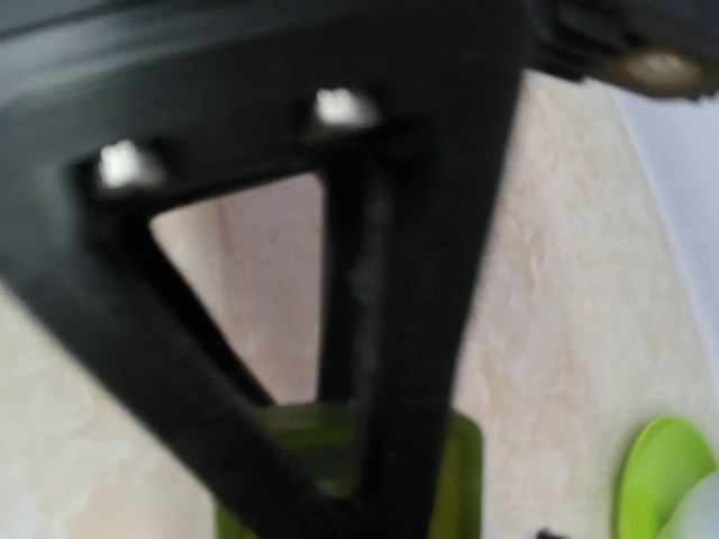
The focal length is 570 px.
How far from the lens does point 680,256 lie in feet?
1.634

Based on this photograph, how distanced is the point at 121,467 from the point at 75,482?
1.7cm

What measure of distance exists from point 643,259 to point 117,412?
39.9cm

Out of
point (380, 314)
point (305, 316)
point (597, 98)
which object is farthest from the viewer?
point (597, 98)

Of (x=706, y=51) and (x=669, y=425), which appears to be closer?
(x=706, y=51)

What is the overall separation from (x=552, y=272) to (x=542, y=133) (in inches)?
4.49

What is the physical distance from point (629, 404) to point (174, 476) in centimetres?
30.0

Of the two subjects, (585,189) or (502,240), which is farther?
(585,189)

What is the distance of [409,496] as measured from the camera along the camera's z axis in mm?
71

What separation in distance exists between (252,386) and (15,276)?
2.63 inches

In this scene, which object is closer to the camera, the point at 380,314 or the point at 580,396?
the point at 380,314

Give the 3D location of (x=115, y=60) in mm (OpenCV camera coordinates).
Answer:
(-19, -16, 41)

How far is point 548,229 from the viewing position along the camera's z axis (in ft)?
1.207

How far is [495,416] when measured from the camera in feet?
0.949

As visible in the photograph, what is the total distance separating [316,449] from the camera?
80 mm

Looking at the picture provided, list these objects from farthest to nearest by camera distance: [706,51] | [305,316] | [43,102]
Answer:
[305,316] > [706,51] > [43,102]

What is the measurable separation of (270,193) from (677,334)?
13.95 inches

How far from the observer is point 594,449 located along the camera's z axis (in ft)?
1.065

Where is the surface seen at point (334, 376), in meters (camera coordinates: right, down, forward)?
(-0.004, 0.020, 0.107)

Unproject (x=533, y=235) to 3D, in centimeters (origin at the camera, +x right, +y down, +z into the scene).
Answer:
(11.4, -2.2, 35.6)

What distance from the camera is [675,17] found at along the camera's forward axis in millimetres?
87

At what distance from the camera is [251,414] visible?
6.1 cm

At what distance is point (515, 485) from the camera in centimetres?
28.1
